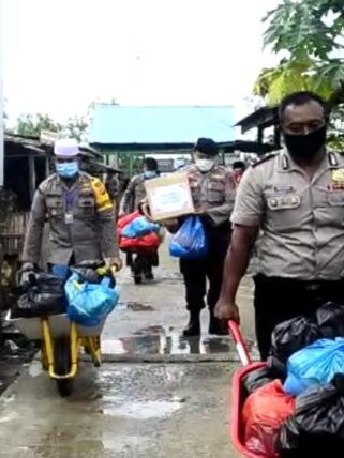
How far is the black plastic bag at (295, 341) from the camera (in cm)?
357.4
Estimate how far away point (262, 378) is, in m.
3.51
